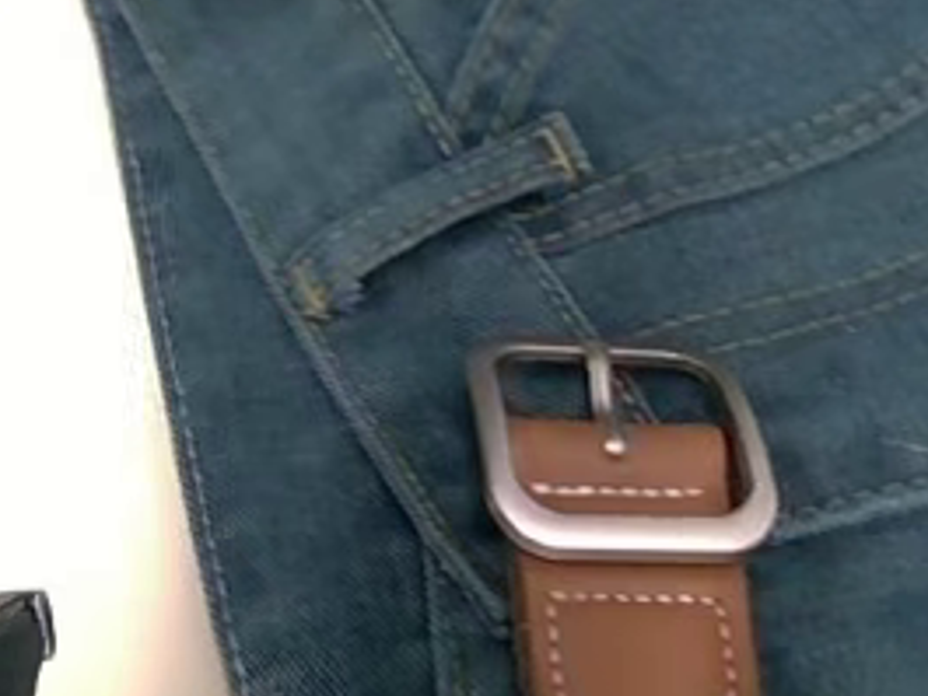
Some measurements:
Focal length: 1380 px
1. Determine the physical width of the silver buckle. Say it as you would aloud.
four centimetres
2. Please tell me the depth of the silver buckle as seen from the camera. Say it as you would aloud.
nineteen centimetres
